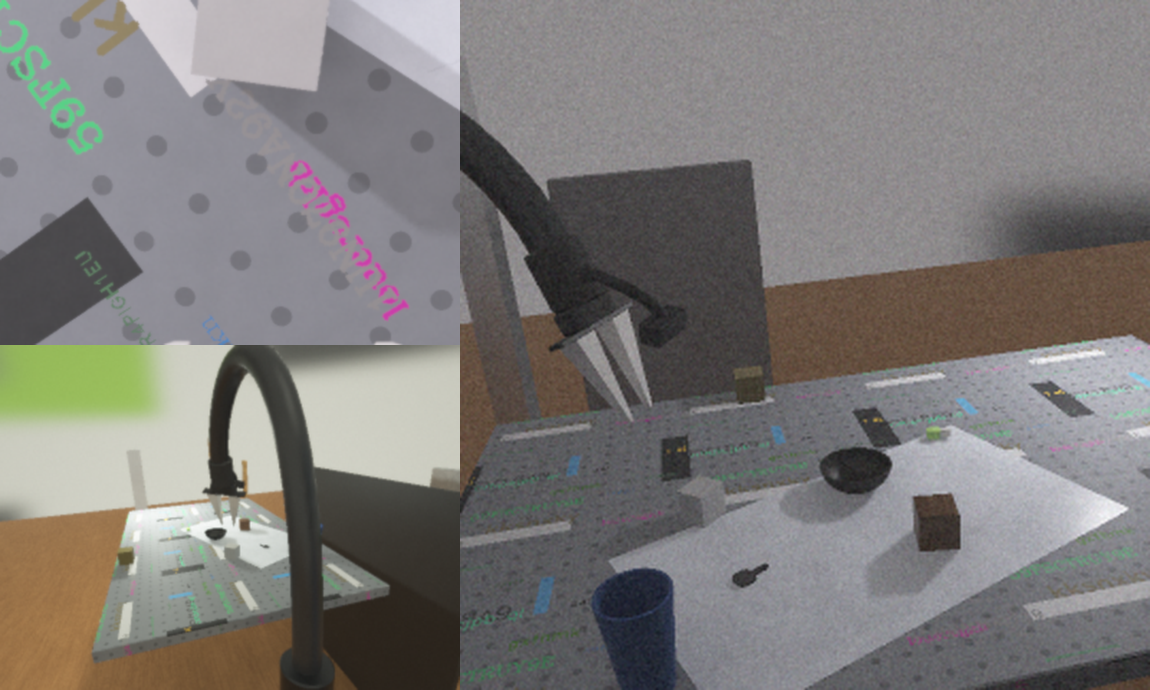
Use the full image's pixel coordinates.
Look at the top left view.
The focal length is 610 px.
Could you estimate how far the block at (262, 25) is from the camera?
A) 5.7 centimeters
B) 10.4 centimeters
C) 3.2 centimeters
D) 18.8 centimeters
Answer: D
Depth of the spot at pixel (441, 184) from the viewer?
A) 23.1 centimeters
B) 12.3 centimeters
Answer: A
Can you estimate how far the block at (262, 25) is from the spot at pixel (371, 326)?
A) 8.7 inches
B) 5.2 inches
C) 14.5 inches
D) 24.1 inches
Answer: B
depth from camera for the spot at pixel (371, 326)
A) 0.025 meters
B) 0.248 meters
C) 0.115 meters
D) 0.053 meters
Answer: B
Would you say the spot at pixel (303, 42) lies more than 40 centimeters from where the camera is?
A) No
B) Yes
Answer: A
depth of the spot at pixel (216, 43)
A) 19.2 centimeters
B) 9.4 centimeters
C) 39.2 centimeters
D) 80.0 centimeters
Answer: A
